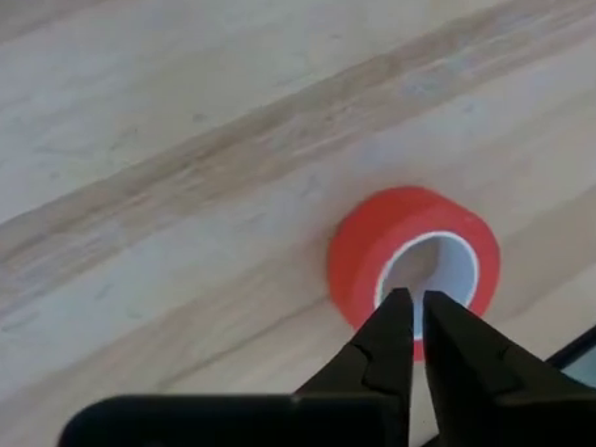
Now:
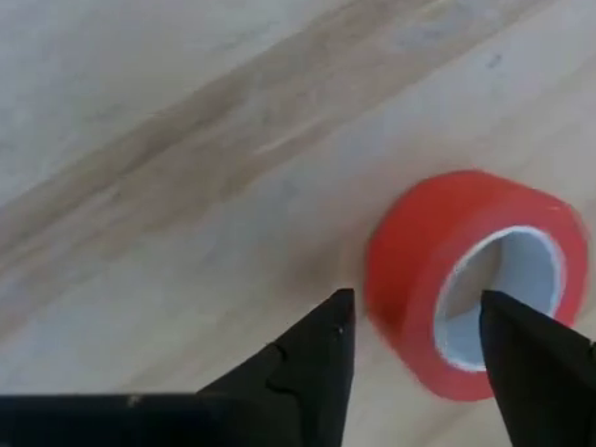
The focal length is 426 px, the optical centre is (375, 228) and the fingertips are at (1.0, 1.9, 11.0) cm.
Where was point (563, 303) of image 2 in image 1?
[477, 295]
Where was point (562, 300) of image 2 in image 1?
[476, 293]
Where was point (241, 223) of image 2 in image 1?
[276, 202]
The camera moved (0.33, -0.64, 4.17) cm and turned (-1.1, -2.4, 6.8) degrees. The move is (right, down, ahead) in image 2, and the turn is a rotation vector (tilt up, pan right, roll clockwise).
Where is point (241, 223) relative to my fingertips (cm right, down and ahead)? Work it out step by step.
Match in image 1: (276, 202)
Lens distortion: small
Without the rotation = (276, 202) rotated by (1.1, 2.4, -6.8) degrees = (292, 205)
Shift in x = 292 - 241 = 51 px
Pixels from centre = 292 - 375 = -83 px
Depth = (focal length × move right - pixels from centre × move ahead) / shift = (426 × 0.33 - (-83) × 4.17) / 51 = (140.58 - (-346.11)) / 51 = 486.69 / 51 = 9.5 cm
Right of the camera = (x - centre x) × depth / focal length = (241 - 375) × 9.5 / 426 = -3.0 cm
Down from the camera = (y - centre y) × depth / focal length = (223 - 228) × 9.5 / 426 = -0.1 cm
Offset = (right, down, depth) - fingertips = (-3.0, -0.1, 9.5) - (1.0, 1.9, 11.0) = (-4.0, -2.0, -1.5) cm
Between the fingers? no
